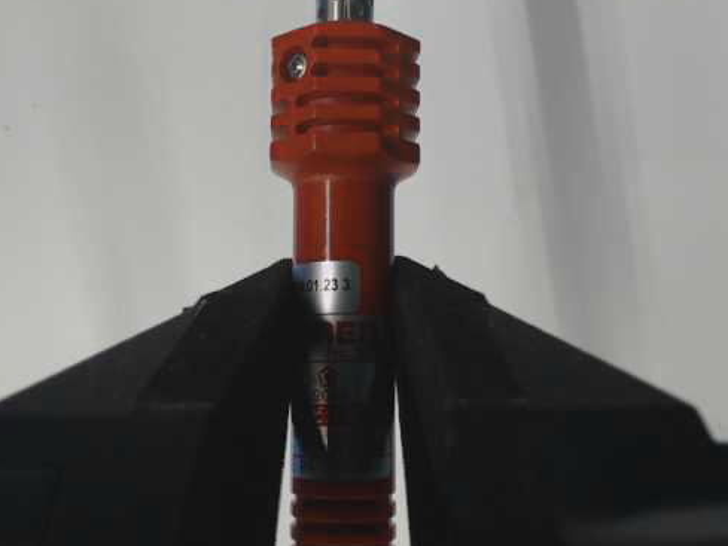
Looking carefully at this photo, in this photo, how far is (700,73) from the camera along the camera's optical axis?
0.827 feet

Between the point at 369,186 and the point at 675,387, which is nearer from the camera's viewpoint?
the point at 369,186

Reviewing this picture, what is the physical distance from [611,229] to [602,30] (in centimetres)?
5.1

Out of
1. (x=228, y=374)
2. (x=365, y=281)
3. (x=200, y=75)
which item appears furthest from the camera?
(x=200, y=75)

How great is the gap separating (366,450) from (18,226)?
13.3 centimetres

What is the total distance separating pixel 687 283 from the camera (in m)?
0.257

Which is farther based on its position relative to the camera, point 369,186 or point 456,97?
point 456,97

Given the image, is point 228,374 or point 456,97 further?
point 456,97

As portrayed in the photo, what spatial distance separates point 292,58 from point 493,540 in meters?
0.101

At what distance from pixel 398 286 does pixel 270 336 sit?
30mm

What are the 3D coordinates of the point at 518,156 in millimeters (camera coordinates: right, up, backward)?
(40, 30, -250)

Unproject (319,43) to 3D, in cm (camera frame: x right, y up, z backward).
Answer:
(-0.7, 3.6, -15.1)

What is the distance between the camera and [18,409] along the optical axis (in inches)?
3.22

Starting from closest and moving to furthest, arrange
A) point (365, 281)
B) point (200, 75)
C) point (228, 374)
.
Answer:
point (228, 374), point (365, 281), point (200, 75)

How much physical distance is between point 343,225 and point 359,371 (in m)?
0.023

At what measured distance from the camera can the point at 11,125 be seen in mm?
239

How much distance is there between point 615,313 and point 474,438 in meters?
0.187

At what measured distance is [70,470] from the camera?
74mm

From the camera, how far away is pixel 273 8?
242 millimetres

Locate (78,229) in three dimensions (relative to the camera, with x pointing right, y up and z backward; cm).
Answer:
(-7.2, 1.1, -24.3)

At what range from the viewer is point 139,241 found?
0.802ft

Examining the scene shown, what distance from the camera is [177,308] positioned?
0.247 metres

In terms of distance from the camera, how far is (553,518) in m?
0.072
